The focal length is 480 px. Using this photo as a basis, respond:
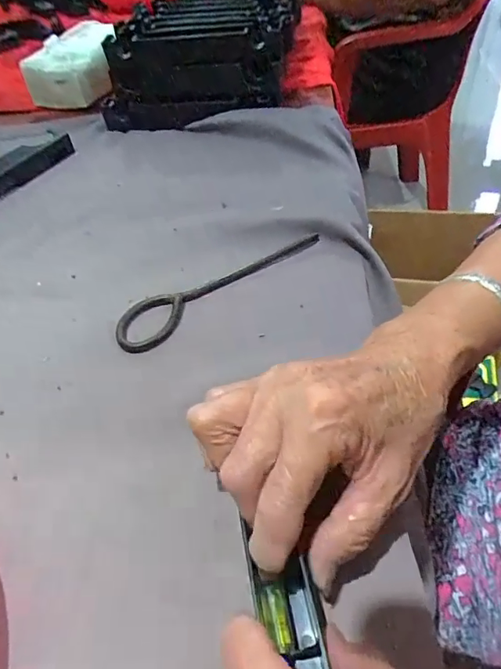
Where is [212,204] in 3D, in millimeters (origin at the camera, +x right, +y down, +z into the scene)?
(-35, -121, 449)

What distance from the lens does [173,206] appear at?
44.7 centimetres

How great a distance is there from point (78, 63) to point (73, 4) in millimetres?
575

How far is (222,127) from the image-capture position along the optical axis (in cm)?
52.5

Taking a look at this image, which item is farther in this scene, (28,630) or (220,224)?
(220,224)

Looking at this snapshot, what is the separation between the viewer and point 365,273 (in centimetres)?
37.7

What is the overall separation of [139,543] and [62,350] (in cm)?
15.6

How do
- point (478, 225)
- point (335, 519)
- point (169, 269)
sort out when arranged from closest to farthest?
point (335, 519), point (169, 269), point (478, 225)

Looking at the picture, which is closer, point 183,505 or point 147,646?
point 147,646

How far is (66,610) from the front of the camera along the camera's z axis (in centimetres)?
22.7

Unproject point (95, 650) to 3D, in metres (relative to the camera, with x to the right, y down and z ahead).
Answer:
(-0.069, 0.141, 0.216)

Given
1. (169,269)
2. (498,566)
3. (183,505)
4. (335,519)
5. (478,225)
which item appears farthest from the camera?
(478,225)

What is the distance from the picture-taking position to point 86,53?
599 millimetres

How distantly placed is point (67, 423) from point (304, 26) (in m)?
0.759

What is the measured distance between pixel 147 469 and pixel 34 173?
387 mm

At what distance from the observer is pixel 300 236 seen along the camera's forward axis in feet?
1.286

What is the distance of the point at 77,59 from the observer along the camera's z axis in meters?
0.604

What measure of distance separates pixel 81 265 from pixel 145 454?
0.198 meters

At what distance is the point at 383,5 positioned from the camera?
0.795 metres

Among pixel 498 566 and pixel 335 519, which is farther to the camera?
pixel 498 566

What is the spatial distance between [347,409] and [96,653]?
0.514ft

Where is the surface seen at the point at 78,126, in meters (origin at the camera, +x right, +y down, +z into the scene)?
(-0.204, -0.247, 0.575)

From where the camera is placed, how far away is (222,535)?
0.238 m
